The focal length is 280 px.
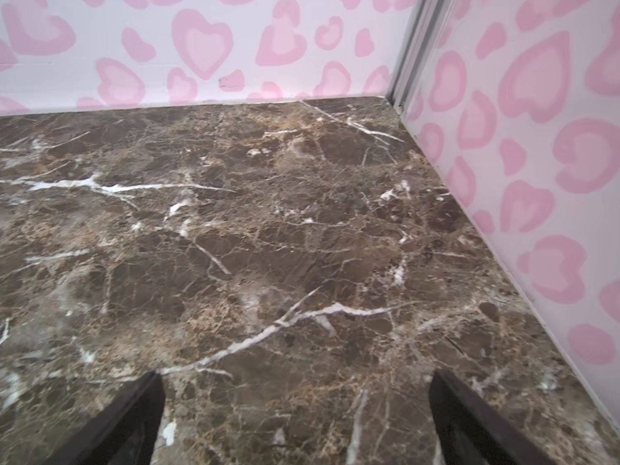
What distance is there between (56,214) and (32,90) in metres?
0.211

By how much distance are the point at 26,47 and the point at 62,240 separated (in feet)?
0.807

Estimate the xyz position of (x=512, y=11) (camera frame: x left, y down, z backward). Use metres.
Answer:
(-0.210, -0.215, -0.296)

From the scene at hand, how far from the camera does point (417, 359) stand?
21.5 cm

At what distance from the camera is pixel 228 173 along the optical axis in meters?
0.299

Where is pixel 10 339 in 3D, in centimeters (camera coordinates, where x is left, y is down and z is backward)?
(21.1, 7.0, -18.6)

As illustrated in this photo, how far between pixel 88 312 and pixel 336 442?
0.649 ft

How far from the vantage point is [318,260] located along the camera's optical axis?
252mm

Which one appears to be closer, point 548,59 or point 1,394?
point 1,394

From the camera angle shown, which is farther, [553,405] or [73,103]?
[73,103]

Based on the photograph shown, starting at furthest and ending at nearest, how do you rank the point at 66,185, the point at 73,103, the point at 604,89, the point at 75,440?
the point at 73,103
the point at 66,185
the point at 604,89
the point at 75,440

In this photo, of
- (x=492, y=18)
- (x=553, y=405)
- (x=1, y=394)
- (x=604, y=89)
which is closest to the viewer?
(x=1, y=394)

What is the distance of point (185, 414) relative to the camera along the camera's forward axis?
0.176 meters

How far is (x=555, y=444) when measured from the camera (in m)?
0.195

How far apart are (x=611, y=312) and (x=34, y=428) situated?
0.438 meters

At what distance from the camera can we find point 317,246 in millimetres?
260

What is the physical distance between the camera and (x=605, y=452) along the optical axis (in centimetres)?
19.7

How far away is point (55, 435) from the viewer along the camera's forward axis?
161mm

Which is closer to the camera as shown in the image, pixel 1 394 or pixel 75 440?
pixel 75 440

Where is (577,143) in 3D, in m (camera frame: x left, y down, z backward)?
(-0.239, -0.075, -0.259)

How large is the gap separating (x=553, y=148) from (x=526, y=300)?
14.1 cm

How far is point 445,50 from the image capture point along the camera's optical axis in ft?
1.257

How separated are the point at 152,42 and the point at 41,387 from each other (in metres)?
0.353
